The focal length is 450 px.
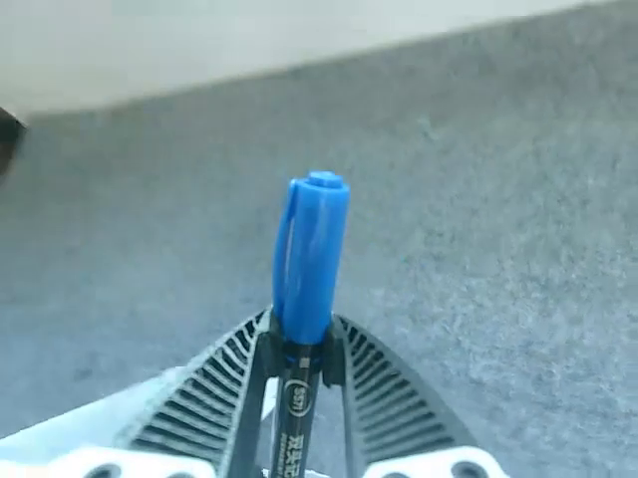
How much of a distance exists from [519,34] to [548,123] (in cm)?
10.3

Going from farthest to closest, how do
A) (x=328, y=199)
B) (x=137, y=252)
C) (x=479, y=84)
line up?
1. (x=137, y=252)
2. (x=479, y=84)
3. (x=328, y=199)

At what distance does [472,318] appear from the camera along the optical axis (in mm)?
311

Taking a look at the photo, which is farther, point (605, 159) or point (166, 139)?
point (166, 139)

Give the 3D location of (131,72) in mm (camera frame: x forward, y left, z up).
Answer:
(566, 252, 210)

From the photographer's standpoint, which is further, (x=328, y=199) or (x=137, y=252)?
(x=137, y=252)

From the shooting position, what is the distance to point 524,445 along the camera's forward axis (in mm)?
269

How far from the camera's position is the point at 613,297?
0.283 meters

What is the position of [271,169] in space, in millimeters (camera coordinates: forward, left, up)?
(444, 60, 69)

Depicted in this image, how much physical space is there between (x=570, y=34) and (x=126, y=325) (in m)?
0.477

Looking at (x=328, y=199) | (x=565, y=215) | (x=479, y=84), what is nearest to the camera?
(x=328, y=199)

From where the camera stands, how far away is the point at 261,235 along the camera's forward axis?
1.360ft

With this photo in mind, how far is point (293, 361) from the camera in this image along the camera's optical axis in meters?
0.122

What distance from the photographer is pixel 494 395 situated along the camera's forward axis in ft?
0.937

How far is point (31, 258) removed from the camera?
0.542 meters

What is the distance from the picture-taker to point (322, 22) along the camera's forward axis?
449 mm

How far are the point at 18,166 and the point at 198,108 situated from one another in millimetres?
319

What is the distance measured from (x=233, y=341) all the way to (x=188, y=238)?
35.7 cm

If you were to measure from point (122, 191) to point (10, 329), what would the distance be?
196 mm

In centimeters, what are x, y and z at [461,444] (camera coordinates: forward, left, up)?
(8.2, -2.3, -3.7)

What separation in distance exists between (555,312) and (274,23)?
0.376 m

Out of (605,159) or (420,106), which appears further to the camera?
(420,106)

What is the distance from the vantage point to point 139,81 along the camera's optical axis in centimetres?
57.6
